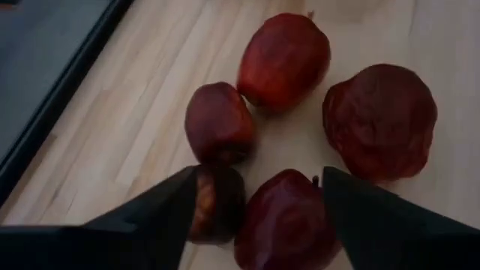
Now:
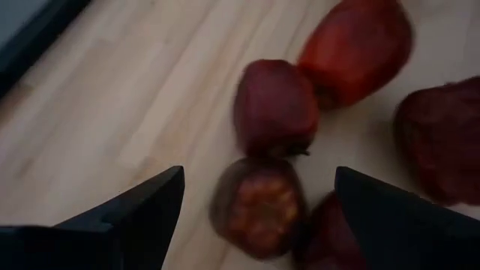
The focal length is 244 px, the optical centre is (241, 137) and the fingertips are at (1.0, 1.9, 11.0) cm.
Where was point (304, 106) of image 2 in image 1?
[233, 118]
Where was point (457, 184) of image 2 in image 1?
[369, 163]
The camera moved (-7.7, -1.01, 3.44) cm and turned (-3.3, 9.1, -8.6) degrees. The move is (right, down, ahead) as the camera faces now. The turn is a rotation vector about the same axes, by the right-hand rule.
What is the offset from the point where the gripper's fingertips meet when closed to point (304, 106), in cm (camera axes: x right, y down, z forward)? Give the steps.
Same point in image 1: (233, 118)
Lens distortion: small
Without the rotation = (233, 118) rotated by (3.3, -9.1, 8.6) degrees = (198, 99)
Disparity in x = 198 - 304 = -106 px
Pixels from centre = 198 - 241 = -43 px
Depth = (focal length * move right - pixels from centre * move ahead) / disparity = (244 * (-7.7) - (-43) * 3.44) / (-106) = (-1878.8 - (-147.92)) / (-106) = -1730.88 / (-106) = 16.3 cm
Right of the camera = (x - centre x) * depth / focal length = (304 - 241) * 16.3 / 244 = 4.2 cm
Down from the camera = (y - centre y) * depth / focal length = (106 - 137) * 16.3 / 244 = -2.1 cm
Offset = (right, down, depth) - fingertips = (4.2, -2.1, 16.3) - (1.0, 1.9, 11.0) = (3.2, -4.0, 5.3) cm
Between the fingers? no
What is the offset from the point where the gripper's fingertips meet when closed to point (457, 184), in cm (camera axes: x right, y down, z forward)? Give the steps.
Same point in image 1: (369, 163)
Lens distortion: small
Without the rotation = (369, 163) rotated by (3.3, -9.1, 8.6) degrees = (319, 162)
Disparity in x = 319 - 457 = -138 px
Pixels from centre = 319 - 241 = 78 px
Depth = (focal length * move right - pixels from centre * move ahead) / disparity = (244 * (-7.7) - 78 * 3.44) / (-138) = (-1878.8 - 268.32) / (-138) = -2147.12 / (-138) = 15.6 cm
Right of the camera: about 14.0 cm
Down from the camera: about 3.1 cm
Offset = (right, down, depth) - fingertips = (14.0, 3.1, 15.6) - (1.0, 1.9, 11.0) = (13.0, 1.2, 4.6) cm
Between the fingers? no
